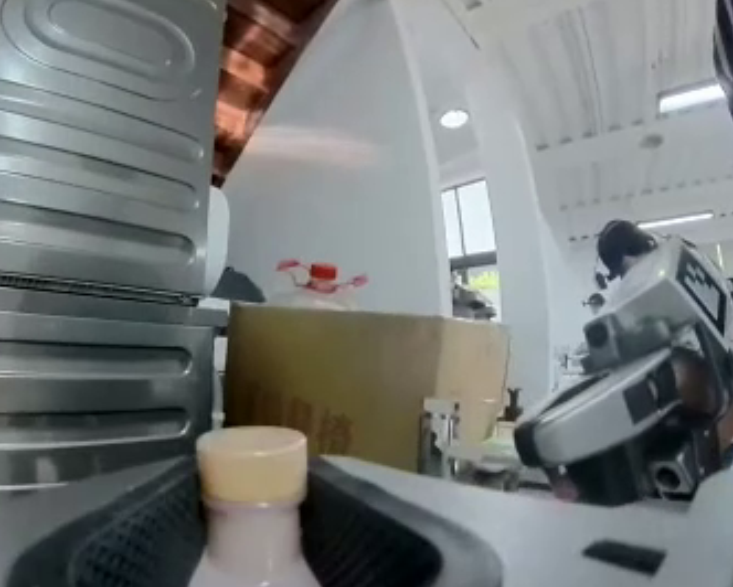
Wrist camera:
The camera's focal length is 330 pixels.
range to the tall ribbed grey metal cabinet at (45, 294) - 28 cm
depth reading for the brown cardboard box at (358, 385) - 57 cm
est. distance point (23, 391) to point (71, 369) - 7 cm
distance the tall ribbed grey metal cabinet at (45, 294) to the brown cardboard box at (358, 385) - 50 cm
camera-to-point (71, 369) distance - 30 cm
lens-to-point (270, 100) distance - 155 cm
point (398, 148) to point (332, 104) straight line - 46 cm
